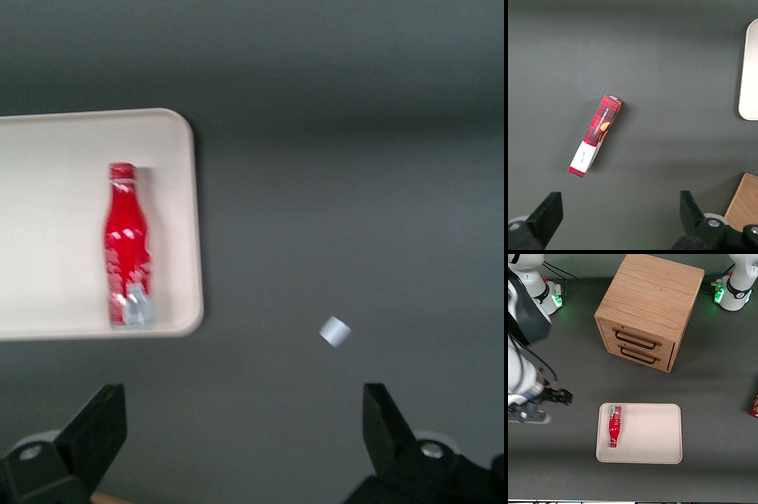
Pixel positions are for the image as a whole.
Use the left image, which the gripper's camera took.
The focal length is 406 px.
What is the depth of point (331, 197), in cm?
48.9
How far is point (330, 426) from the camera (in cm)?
51.6
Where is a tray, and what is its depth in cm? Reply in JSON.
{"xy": [19, 231], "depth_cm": 49.9}
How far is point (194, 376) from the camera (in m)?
0.51
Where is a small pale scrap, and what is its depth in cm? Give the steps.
Location: (335, 332)
Edges: (326, 342), (342, 321)
Apparent span = √((342 − 326)² + (342 − 321)²) = 26 px
Physical span ≈ 3.3 cm
Depth = focal length × physical span / apparent span = 406 × 3.3 / 26 = 51.5 cm
